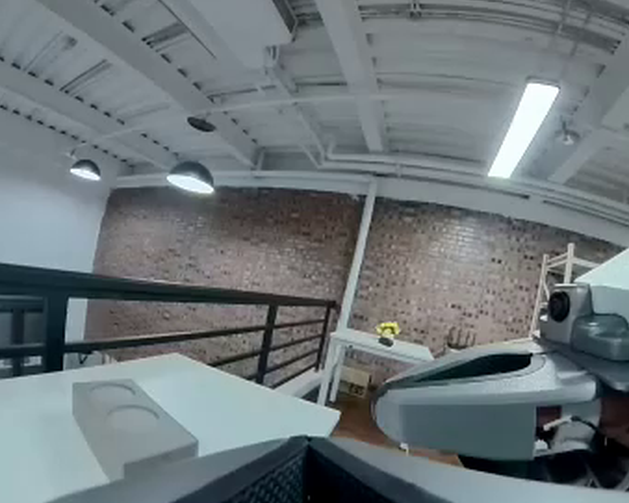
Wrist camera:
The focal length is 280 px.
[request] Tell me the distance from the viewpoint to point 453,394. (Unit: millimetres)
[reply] ~107 mm
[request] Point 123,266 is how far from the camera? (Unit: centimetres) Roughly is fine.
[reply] ~452 cm
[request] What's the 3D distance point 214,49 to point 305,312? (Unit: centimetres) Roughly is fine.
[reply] ~282 cm
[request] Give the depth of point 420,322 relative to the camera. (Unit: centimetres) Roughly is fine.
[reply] ~293 cm
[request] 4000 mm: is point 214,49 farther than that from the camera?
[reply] no
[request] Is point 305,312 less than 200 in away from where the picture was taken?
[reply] yes
